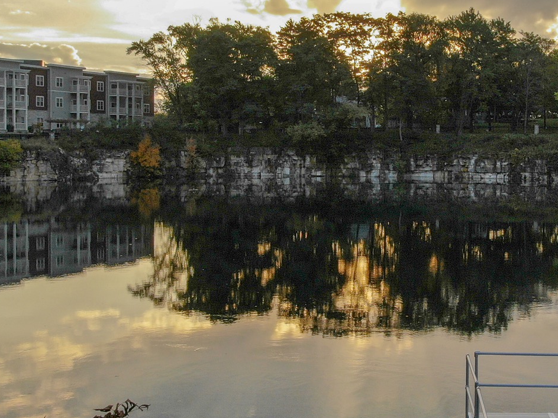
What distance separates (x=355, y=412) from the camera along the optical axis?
14541 millimetres

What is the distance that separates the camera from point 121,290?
27.5 meters

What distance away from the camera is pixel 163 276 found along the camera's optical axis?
1189 inches

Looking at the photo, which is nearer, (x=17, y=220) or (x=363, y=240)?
(x=363, y=240)

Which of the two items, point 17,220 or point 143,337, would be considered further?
point 17,220

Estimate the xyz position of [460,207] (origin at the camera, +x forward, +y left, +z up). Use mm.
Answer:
(56864, -13767, 123)

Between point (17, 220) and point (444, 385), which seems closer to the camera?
point (444, 385)

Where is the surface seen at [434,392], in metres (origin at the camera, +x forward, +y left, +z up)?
(15.47, -3.18, -3.72)

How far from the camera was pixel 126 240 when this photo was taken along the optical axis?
4087 cm

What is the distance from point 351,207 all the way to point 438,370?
41036 millimetres

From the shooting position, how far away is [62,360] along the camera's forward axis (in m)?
18.7

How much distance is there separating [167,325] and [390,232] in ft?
75.5

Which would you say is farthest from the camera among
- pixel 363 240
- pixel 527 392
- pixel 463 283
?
pixel 363 240

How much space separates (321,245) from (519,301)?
1531 centimetres

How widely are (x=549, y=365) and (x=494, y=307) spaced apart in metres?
5.76

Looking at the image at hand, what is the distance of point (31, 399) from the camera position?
15899mm

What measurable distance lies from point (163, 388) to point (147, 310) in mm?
7933

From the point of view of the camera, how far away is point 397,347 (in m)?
19.0

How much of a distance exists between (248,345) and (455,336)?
17.7 feet

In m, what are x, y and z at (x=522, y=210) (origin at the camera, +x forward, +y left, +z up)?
(53.96, -17.66, -0.11)

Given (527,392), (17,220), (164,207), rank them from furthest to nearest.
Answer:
(164,207) > (17,220) > (527,392)

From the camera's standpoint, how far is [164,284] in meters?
28.6

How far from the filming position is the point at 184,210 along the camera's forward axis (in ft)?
184
